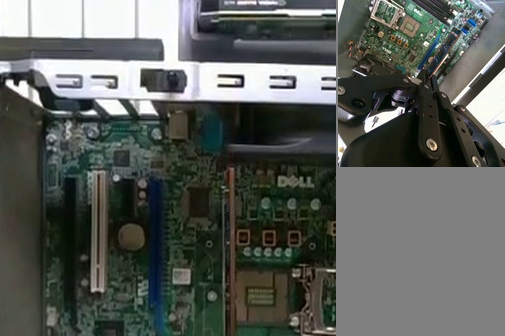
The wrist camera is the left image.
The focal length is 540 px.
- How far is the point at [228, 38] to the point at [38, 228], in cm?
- Approx. 18.9 centimeters.
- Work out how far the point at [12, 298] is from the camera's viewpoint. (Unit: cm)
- Approx. 33.1 centimeters.
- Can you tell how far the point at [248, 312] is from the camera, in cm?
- Approx. 37.5 centimeters.
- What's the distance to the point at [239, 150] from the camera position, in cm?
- Approx. 24.4 centimeters.
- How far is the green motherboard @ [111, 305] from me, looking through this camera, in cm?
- Approx. 38.3 centimeters.
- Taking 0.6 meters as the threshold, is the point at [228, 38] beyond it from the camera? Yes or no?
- No.
